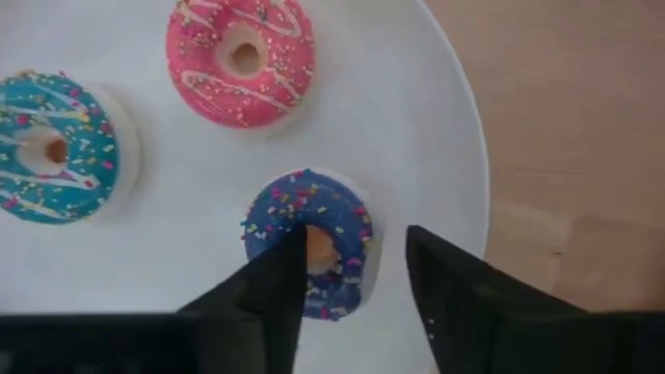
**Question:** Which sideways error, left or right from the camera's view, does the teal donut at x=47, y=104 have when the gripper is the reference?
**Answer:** Left

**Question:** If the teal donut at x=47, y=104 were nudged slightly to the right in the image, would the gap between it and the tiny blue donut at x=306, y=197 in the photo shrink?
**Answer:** Yes

